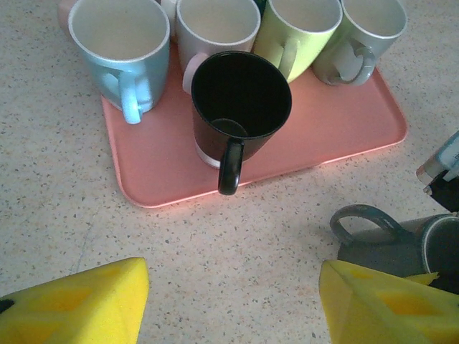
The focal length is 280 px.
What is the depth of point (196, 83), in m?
0.236
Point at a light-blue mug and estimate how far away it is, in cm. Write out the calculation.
Position in the image: (120, 36)
Edge pixels: (85, 61), (168, 61)
Size in the image = 168 - 85 = 83 px
Actual size: about 7.1 cm
Depth = focal length * actual size / size in the image = 280 * 7.1 / 83 = 24.0 cm
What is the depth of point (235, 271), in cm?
28.7
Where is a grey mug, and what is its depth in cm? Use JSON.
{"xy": [371, 24], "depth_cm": 33.4}
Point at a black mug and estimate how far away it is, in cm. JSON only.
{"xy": [241, 96], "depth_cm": 29.3}
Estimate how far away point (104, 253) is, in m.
0.270
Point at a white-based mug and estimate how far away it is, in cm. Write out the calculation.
Position in the image: (211, 26)
Edge pixels: (178, 46), (252, 46)
Size in the image = 252 - 178 = 74 px
Actual size: about 7.4 cm
Depth = focal length * actual size / size in the image = 280 * 7.4 / 74 = 28.0 cm
